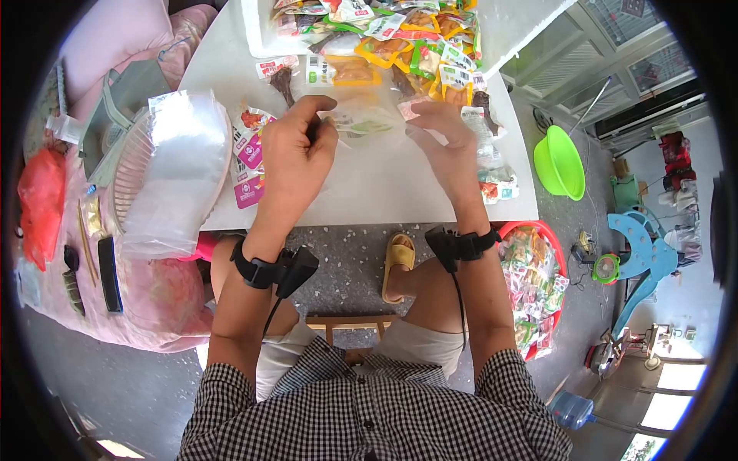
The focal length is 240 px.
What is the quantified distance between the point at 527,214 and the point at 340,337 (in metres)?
0.71

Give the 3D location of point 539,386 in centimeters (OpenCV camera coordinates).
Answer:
(112.1, 103.5, 99.6)

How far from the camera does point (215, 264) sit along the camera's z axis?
12.10 inches

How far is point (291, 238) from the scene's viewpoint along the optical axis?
77.8cm

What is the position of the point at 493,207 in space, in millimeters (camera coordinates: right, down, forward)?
(251, -48, 435)

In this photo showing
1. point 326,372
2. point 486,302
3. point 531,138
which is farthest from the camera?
point 531,138

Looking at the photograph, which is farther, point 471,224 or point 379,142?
point 379,142

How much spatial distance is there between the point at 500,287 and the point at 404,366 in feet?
0.75

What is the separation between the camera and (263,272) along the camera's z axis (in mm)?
236

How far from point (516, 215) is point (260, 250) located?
493mm

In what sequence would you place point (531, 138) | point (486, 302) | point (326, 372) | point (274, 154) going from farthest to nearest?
point (531, 138) > point (326, 372) > point (486, 302) > point (274, 154)

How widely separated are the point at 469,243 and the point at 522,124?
4.290 feet

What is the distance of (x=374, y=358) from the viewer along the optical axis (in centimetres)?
40.6

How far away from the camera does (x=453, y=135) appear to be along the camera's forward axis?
24.6cm

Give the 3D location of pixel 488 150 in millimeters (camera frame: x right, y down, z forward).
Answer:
(241, -164, 417)

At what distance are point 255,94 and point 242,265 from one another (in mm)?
294

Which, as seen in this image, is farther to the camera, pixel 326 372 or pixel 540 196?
pixel 540 196

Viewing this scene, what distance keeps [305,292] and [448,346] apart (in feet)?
1.76

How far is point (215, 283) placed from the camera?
0.996ft

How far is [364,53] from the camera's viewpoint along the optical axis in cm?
34.4

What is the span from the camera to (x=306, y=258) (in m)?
0.27

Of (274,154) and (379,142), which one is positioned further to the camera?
(379,142)

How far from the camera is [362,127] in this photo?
287mm
